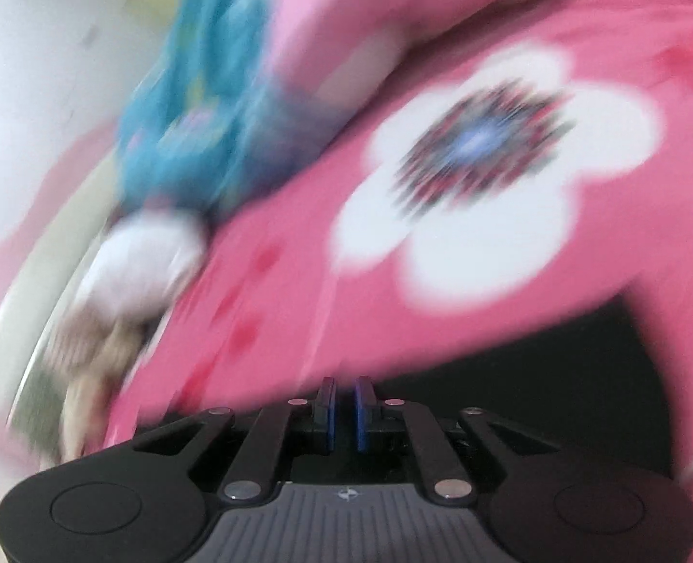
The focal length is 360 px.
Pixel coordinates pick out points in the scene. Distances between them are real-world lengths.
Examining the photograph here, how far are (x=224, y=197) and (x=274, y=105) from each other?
0.628 feet

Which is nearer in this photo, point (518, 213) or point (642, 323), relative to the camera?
point (642, 323)

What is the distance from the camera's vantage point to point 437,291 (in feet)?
0.57

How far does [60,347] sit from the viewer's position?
18.27 inches

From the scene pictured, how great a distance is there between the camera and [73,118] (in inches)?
44.18

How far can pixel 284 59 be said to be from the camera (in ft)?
0.98

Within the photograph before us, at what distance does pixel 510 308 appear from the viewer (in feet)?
0.45

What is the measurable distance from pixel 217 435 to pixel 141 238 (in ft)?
1.73

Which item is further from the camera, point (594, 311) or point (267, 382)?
point (267, 382)

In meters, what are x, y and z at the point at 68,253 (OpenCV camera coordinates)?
(-0.963, -0.110, 0.976)

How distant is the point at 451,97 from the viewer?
0.887 feet

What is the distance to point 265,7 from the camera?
1.192ft

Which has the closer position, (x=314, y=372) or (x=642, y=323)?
(x=642, y=323)

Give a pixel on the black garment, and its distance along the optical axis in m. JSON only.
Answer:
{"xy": [569, 355], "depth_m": 0.102}

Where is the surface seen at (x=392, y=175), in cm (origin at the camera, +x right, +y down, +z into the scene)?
(3.5, -8.1, 26.6)

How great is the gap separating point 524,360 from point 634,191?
9.4cm

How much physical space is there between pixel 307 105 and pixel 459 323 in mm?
286

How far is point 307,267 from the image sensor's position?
0.28 metres
